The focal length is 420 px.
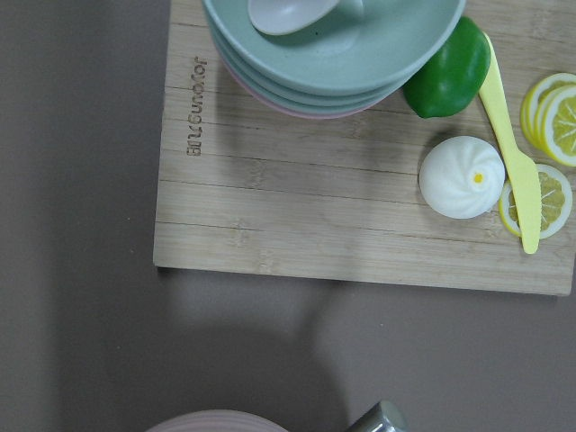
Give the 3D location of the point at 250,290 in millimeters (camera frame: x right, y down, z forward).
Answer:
(-31, 60, 330)

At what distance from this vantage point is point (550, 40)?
1.053ft

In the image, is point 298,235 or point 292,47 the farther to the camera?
point 298,235

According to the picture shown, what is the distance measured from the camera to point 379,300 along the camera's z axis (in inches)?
13.29

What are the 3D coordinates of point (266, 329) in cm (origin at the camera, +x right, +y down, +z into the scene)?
(-1.8, 9.2, 33.3)

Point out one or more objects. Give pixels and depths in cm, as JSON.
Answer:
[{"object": "cutting board", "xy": [359, 226], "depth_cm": 31.7}]

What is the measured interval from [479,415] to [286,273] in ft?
0.687

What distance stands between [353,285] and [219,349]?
11.9 cm

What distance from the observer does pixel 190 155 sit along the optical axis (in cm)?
30.3

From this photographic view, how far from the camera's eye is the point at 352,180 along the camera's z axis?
31.4 centimetres

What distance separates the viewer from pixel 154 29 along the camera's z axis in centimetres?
31.0

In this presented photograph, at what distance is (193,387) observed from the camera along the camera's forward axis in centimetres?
33.3

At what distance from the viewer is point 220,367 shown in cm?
33.3

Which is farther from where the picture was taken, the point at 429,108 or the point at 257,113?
the point at 257,113

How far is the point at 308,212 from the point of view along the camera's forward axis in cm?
31.3

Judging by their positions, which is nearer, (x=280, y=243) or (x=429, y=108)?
(x=429, y=108)

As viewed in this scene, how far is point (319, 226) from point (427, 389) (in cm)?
16.8

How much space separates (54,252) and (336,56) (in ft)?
0.822
